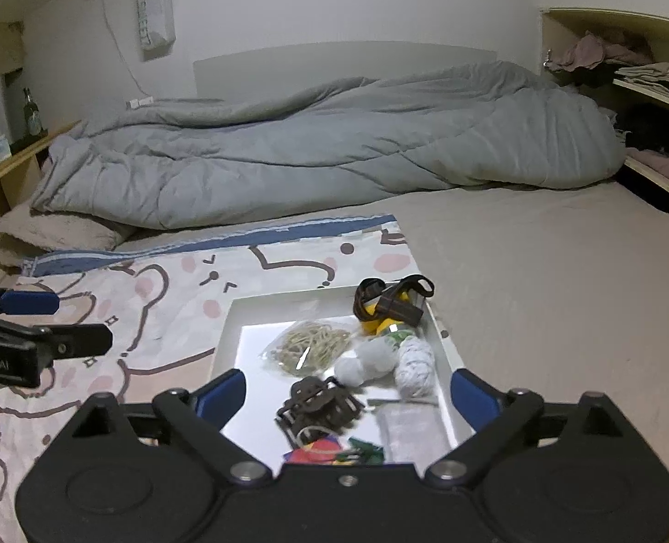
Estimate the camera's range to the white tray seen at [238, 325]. 49.1 centimetres
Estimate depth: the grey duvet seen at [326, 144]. 80.0 centimetres
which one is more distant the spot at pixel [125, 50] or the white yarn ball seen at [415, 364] the spot at pixel [125, 50]
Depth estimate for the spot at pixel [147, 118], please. 88.2 centimetres
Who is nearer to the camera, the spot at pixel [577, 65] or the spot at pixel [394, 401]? the spot at pixel [394, 401]
